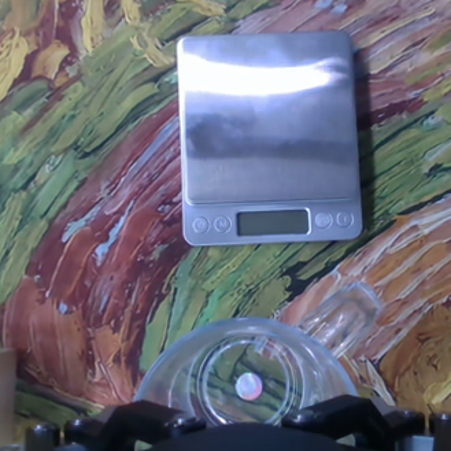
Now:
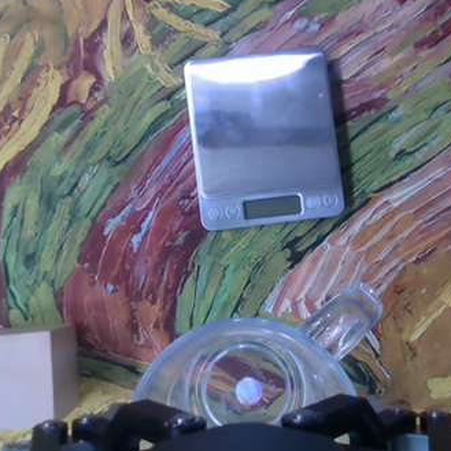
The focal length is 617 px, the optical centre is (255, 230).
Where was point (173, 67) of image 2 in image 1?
[164, 44]
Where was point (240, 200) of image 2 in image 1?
[233, 211]
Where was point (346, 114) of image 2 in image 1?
[371, 116]
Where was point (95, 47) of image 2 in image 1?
[72, 12]
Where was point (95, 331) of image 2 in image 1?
[40, 360]
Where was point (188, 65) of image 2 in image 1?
[182, 41]
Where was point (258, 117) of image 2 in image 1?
[263, 111]
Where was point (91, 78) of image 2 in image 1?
[63, 50]
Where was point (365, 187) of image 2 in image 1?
[389, 206]
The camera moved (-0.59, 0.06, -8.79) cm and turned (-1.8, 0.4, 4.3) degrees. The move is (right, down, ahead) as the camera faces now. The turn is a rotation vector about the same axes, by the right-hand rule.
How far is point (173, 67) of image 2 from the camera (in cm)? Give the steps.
Match in image 1: (164, 44)
Lens distortion: small
Corrected for the turn = (164, 44) rotated by (1.8, -0.4, -4.3) degrees = (144, 30)
Shift in y = 30 − 67 = -37 px
Pixels from centre = 30 − 230 = -200 px
Depth = (focal length × move down − pixels from centre × move ahead) / shift = (617 × 0.06 − (-200) × (-8.79)) / (-37) = (37.02 − 1758) / (-37) = -1720.98 / (-37) = 46.5 cm
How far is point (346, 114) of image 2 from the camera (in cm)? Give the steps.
Match in image 1: (371, 116)
Lens distortion: small
Corrected for the turn = (371, 116) rotated by (1.8, -0.4, -4.3) degrees = (358, 88)
Shift in y = 88 − 114 = -26 px
Pixels from centre = 88 − 230 = -142 px
Depth = (focal length × move down − pixels from centre × move ahead) / shift = (617 × 0.06 − (-142) × (-8.79)) / (-26) = (37.02 − 1248.18) / (-26) = -1211.16 / (-26) = 46.6 cm
